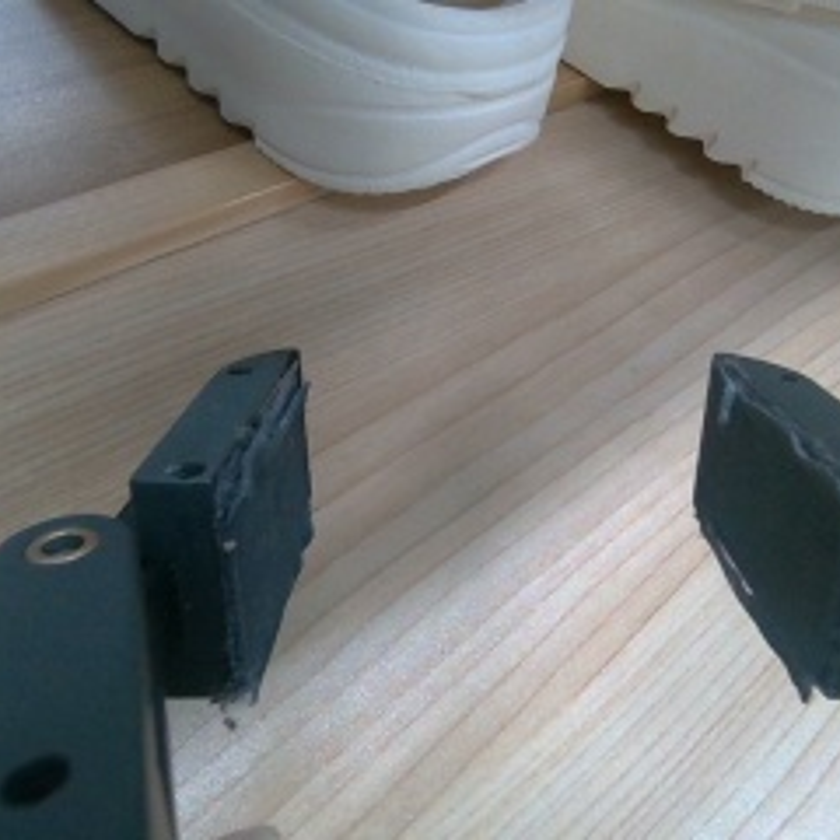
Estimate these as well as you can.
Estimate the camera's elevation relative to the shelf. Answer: It's 0.151 m up.
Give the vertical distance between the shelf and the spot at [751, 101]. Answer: Its height is 0.028 m.
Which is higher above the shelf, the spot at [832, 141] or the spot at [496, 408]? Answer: It's the spot at [832, 141].
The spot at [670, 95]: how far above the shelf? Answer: It's 0.016 m up.
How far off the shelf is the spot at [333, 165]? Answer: It's 0.019 m up.
